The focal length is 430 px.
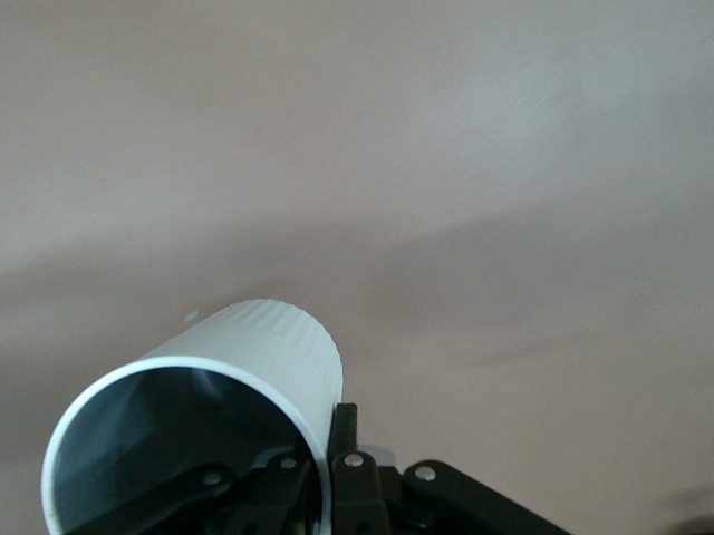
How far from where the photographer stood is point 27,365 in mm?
362

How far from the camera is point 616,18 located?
0.28 m

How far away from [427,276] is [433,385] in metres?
0.09

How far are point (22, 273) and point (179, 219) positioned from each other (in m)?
0.14

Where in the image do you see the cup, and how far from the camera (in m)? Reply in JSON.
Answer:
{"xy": [213, 390], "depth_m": 0.200}

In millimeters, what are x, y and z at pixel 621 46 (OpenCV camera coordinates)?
(176, -150, 287)

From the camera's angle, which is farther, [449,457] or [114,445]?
[449,457]

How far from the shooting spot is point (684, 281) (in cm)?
31.8

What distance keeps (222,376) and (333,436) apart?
8.5cm

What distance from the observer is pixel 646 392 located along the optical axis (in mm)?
338

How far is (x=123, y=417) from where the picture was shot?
15.0 cm

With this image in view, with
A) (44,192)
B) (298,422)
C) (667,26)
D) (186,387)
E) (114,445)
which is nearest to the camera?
(298,422)

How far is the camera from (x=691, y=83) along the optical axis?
29.0 cm

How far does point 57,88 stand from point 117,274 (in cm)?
14.3

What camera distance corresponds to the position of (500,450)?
357mm

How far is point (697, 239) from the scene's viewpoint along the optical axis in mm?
311

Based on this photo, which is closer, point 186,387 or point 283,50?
point 186,387

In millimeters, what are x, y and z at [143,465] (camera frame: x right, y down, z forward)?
(-80, 72, 158)
